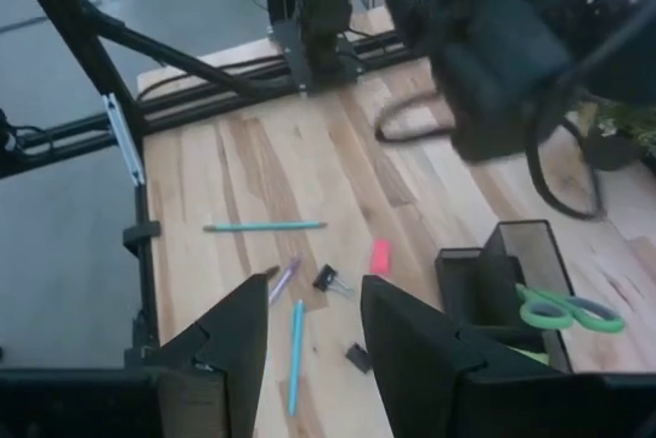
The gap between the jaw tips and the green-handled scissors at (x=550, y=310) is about 348 millimetres.
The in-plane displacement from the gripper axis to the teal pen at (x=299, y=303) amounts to 17 millimetres to the right and 231 millimetres down.
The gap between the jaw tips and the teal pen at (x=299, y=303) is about 426 millimetres.
